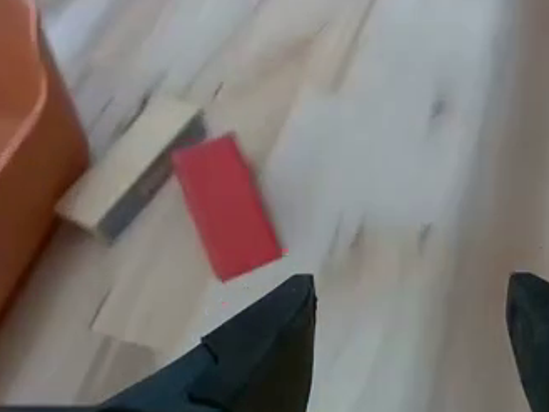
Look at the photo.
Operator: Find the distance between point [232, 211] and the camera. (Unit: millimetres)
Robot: 234 millimetres
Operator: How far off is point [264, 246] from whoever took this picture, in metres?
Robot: 0.229 metres
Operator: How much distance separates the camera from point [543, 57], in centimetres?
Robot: 26.8 centimetres
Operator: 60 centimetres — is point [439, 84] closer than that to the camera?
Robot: Yes
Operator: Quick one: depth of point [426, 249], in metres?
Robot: 0.216 metres
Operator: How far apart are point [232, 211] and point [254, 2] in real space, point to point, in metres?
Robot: 0.168 metres
